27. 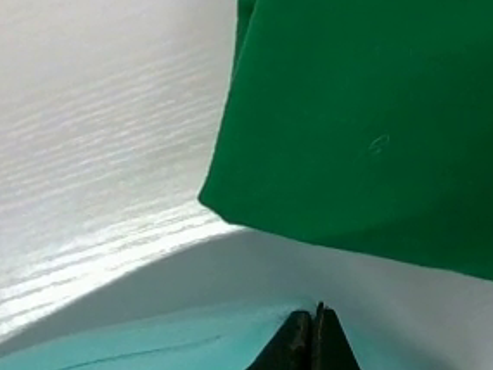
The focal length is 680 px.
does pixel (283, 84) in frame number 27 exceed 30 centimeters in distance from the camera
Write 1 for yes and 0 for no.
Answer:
0
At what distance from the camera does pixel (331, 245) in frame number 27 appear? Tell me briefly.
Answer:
17.8 centimeters or so.
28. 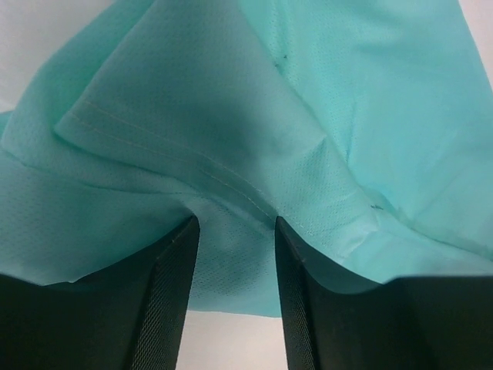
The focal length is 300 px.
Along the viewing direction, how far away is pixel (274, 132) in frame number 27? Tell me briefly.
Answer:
That's 17.3 centimeters.
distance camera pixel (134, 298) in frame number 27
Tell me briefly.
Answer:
It's roughly 21.9 centimeters from the lens.
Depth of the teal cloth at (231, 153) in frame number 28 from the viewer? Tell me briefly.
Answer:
I'd say 13.4 centimeters.
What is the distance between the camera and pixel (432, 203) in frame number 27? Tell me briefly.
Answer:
Estimated at 16.9 centimeters.
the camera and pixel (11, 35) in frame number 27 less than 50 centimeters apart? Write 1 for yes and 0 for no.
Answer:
1
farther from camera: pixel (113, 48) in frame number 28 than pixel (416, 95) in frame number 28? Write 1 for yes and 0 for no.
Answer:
0
